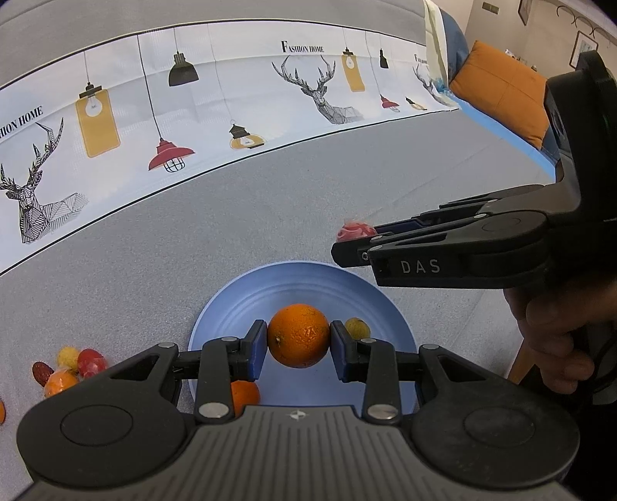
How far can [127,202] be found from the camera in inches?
13.63

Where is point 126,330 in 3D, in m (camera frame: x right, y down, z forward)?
(-0.169, 0.070, 0.236)

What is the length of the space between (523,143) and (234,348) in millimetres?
1377

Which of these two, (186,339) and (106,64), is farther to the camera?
(106,64)

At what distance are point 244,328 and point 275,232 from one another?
13.3 centimetres

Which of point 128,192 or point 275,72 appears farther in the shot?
point 275,72

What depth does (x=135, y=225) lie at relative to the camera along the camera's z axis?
322 millimetres

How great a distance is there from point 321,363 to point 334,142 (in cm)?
42.0

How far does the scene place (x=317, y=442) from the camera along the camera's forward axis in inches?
2.01

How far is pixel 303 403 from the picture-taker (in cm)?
21.7

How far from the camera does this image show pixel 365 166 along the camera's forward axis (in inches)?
18.69

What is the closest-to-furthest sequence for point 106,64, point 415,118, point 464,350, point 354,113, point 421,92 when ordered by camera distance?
point 464,350
point 106,64
point 354,113
point 415,118
point 421,92

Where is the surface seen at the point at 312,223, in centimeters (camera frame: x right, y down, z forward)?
(1.5, -4.4, 36.4)

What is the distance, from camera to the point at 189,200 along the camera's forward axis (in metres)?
0.36

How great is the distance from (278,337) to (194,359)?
0.170 ft

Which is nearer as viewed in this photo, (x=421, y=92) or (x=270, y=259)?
(x=270, y=259)

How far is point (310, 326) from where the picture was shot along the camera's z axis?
5.34 inches

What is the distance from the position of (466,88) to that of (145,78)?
4.322ft

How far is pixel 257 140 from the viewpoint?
0.48 metres

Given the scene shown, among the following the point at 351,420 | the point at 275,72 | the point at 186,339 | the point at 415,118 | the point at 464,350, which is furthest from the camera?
the point at 415,118

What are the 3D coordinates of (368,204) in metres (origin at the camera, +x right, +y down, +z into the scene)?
(0.099, -0.079, 0.407)

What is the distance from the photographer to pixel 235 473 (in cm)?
4.1

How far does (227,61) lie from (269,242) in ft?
1.27
